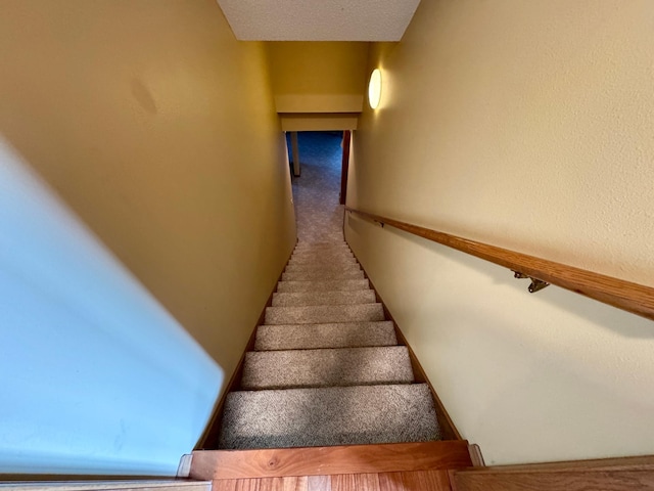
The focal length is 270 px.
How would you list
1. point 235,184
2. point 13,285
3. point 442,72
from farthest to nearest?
point 235,184
point 442,72
point 13,285

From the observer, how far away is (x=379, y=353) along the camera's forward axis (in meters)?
1.60

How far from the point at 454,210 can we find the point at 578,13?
61 cm

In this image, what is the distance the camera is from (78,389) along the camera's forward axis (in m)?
0.58

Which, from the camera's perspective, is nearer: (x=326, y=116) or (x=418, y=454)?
(x=418, y=454)

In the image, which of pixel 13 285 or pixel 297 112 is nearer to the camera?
pixel 13 285

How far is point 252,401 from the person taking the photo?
1293mm

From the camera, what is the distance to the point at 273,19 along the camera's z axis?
1.61 meters

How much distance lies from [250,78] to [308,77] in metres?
1.46

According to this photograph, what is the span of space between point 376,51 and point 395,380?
9.04ft

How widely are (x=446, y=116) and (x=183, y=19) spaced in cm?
112

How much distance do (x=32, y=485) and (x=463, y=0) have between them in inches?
68.1

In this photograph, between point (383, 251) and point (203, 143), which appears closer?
point (203, 143)

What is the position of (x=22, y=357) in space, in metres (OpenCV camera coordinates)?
(-0.53, 0.20, 0.48)

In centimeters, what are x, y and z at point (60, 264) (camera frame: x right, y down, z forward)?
(-53, 4, 55)

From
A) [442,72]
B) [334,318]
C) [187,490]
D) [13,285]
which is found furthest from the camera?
[334,318]

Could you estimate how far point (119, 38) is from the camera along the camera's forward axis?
72 cm

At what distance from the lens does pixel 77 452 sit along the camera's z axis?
59 centimetres

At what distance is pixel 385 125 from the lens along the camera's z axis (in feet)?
7.13

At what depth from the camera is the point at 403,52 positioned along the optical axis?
1.72m

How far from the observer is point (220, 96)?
1479 mm

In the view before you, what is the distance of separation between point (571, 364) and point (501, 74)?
0.77m

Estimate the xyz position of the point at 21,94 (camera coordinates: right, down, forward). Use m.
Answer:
(-0.54, -0.27, 0.48)
